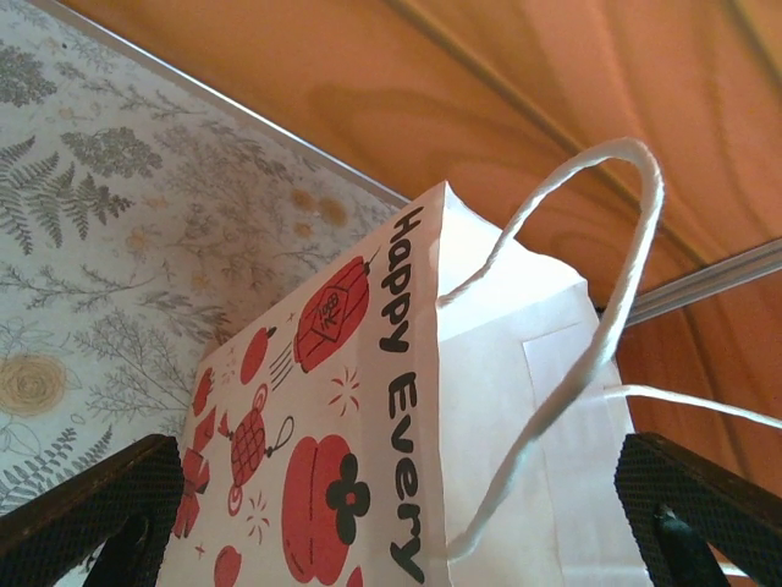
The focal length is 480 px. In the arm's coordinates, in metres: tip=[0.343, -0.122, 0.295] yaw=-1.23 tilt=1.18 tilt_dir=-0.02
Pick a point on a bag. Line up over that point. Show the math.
Bag: pixel (354, 424)
Going straight down, the gripper lands at: (85, 554)
Error right in the image ~ 0.041 m
Error up in the image ~ 0.034 m
Image right, in the arm's axes = (cos(yaw), sin(yaw)) = (cos(-1.23), sin(-1.23)) = (0.334, -0.942)
Image up, in the arm's axes = (-sin(yaw), cos(yaw)) = (0.942, 0.334)
Move = error right * image right + error up * image up = 0.041 * (0.334, -0.942) + 0.034 * (0.942, 0.334) = (0.046, -0.027) m
Goal = tip + move = (0.343, -0.122) + (0.046, -0.027) = (0.389, -0.149) m
Distance to move = sqrt(0.046**2 + (-0.027)**2) = 0.053 m
Lined up before moving (within 0.02 m)? 0.053 >= 0.02, so no
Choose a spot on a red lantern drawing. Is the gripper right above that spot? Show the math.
Red lantern drawing: pixel (248, 440)
Going straight down, the gripper lands at: (85, 554)
Error right in the image ~ 0.038 m
Error up in the image ~ 0.047 m
Image right, in the arm's axes = (cos(yaw), sin(yaw)) = (cos(-1.23), sin(-1.23)) = (0.334, -0.942)
Image up, in the arm's axes = (-sin(yaw), cos(yaw)) = (0.942, 0.334)
Move = error right * image right + error up * image up = 0.038 * (0.334, -0.942) + 0.047 * (0.942, 0.334) = (0.057, -0.020) m
Goal = tip + move = (0.343, -0.122) + (0.057, -0.020) = (0.400, -0.142) m
Distance to move = sqrt(0.057**2 + (-0.020)**2) = 0.060 m
Lined up (within 0.02 m)? 0.060 >= 0.02, so no
